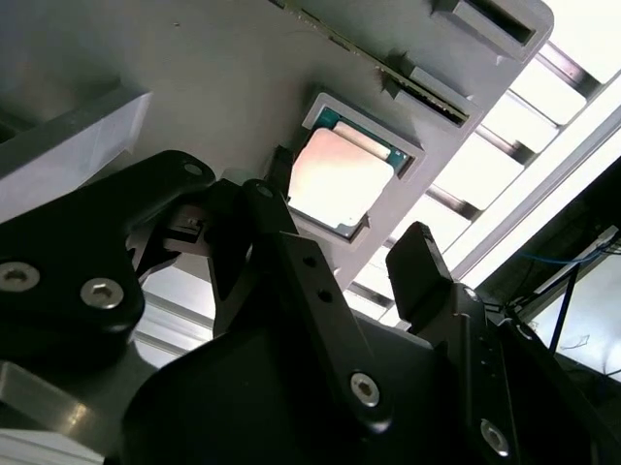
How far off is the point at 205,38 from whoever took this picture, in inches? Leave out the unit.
6.5
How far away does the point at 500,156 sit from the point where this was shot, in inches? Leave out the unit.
7.7
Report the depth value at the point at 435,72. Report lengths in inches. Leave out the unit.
6.7
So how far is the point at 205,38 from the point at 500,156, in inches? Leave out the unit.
6.0
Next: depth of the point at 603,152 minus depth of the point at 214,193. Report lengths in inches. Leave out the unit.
3.2
